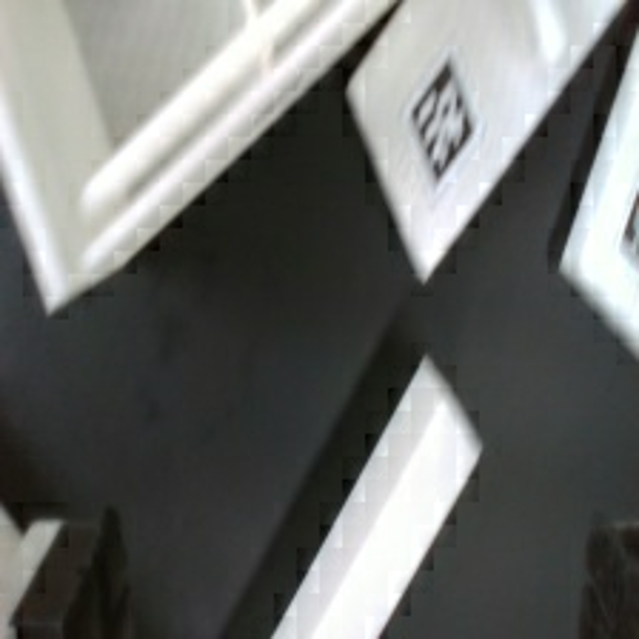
In this image, the depth of the spot at (546, 443) is roughly 21.3 cm.
The spot at (420, 201) sits 18.3 cm from the camera.
Comparing the spot at (81, 546) and the spot at (261, 255), the smaller distance from the camera belongs to the spot at (81, 546).
The distance of the spot at (81, 546) from the spot at (520, 132) is about 17.4 cm.
